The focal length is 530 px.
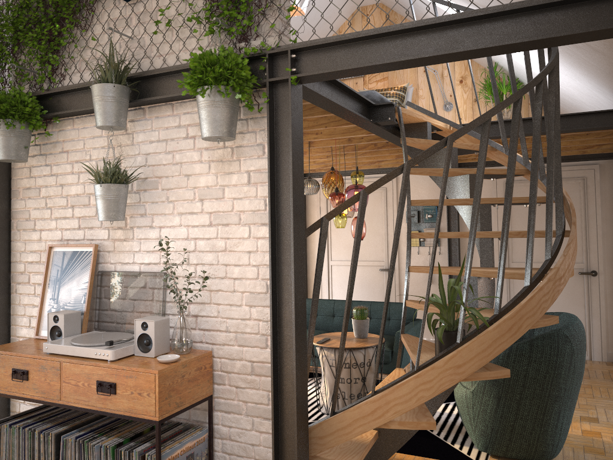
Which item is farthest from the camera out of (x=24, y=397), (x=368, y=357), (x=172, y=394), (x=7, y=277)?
(x=368, y=357)

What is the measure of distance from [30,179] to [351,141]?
8.73ft

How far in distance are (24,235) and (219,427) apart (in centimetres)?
187

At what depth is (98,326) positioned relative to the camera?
126 inches

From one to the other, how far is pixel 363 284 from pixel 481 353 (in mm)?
4903

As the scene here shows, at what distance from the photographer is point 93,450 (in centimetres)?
264

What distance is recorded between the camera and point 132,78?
3.07 metres

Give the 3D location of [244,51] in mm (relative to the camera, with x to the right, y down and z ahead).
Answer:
(-330, -832, 2827)

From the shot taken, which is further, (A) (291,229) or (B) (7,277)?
(B) (7,277)

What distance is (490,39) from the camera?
227 centimetres

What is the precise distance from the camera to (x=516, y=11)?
2.20 m

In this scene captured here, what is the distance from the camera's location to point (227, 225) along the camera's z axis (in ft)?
9.39

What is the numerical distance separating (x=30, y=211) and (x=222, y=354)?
5.68 ft

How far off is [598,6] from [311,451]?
243cm

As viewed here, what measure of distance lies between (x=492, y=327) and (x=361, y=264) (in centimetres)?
488

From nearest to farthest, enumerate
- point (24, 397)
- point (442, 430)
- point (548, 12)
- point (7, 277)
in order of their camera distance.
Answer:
point (548, 12)
point (24, 397)
point (7, 277)
point (442, 430)

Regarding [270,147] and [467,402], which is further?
[467,402]

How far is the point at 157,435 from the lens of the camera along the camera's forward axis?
8.03ft

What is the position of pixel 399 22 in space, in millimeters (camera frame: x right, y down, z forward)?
(1286, -2553, 7325)

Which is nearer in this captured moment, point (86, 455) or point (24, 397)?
point (86, 455)

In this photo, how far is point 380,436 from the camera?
3078 mm

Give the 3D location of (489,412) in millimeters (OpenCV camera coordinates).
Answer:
(1242, 1396, 3603)

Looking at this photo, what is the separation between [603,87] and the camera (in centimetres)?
423
